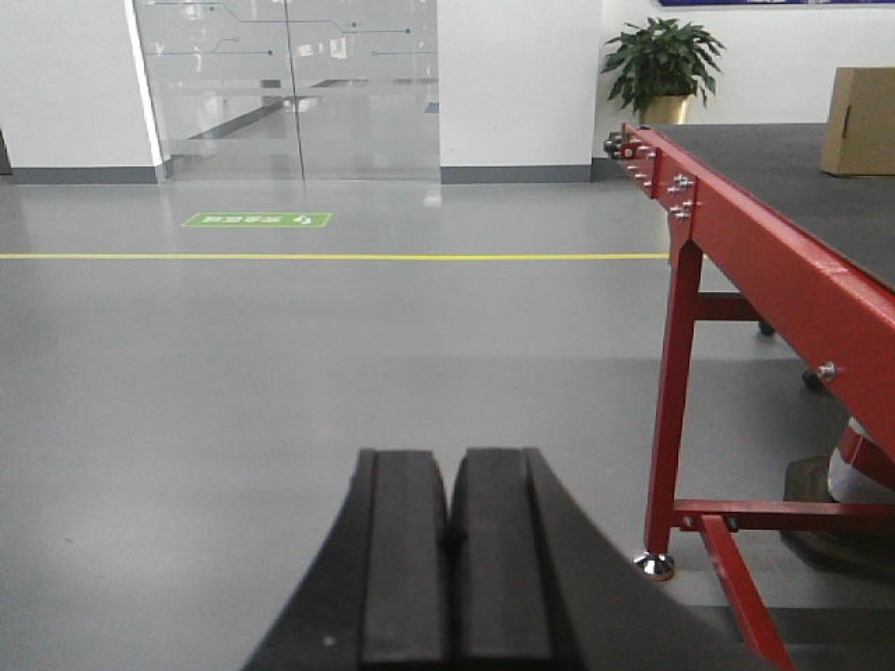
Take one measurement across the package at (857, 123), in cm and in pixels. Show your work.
Real span ≈ 17.1 cm
Endpoints: (857, 67), (857, 175)
Span in pixels = 175 − 67 = 108 px
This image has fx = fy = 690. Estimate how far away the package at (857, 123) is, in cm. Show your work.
Distance from the camera = focal length × real span ÷ span in pixels = 690 × 17.1 ÷ 108 = 109.3 cm
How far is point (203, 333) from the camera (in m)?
2.314
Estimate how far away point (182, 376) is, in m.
2.050
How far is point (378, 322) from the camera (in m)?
2.374
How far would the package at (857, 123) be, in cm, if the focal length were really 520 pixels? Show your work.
Distance from the camera = focal length × real span ÷ span in pixels = 520 × 17.1 ÷ 108 = 82.3 cm
